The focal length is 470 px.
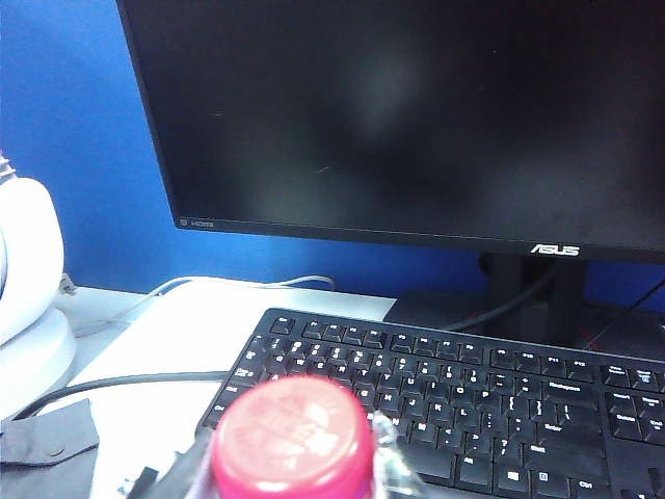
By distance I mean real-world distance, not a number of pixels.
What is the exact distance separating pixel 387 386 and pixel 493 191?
0.566 feet

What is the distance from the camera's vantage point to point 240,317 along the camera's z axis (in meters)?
0.53

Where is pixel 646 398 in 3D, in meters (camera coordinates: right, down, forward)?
(0.228, 0.111, 0.349)

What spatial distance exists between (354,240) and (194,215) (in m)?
0.14

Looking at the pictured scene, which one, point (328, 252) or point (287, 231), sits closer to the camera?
point (287, 231)

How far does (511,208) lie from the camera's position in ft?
1.08

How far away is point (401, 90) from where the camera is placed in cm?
31.2

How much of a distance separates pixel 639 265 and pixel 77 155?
0.66 m

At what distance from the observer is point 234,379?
1.322 feet

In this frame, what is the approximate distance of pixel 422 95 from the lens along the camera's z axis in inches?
12.22

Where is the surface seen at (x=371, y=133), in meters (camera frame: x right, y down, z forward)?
(0.023, -0.080, 0.332)

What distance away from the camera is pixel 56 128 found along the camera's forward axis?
0.60 m

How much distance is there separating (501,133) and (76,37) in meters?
0.49

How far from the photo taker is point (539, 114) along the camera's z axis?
29.6cm

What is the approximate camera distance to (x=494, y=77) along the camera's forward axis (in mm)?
293

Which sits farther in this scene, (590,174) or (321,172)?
(321,172)

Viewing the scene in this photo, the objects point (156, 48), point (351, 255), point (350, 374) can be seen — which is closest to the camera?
point (156, 48)
